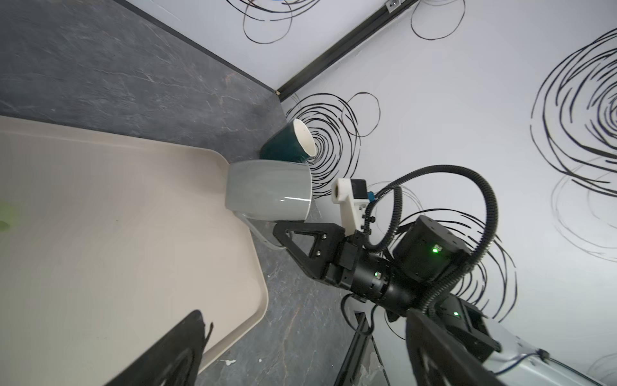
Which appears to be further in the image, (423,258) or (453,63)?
(453,63)

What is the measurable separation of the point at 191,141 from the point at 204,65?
19.3cm

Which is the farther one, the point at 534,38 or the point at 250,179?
the point at 534,38

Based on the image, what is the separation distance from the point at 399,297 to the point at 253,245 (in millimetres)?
235

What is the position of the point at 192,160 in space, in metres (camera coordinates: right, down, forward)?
(-0.178, -0.050, 0.339)

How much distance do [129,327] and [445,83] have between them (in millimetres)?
740

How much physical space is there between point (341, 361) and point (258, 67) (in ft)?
2.422

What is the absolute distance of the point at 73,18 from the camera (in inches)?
10.54

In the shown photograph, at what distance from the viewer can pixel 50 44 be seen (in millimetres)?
239

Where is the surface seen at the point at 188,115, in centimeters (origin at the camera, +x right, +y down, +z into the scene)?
(-20.1, -12.7, 36.7)

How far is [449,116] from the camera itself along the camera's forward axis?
1.806 feet

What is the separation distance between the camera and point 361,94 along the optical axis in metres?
0.647

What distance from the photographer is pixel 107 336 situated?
7.78 inches

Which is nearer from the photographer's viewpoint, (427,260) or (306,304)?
(427,260)

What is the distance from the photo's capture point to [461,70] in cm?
53.4

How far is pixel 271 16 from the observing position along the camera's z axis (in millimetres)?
494

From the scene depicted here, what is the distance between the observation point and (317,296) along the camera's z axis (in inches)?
19.78

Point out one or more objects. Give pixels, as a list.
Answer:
- handle [263, 233]
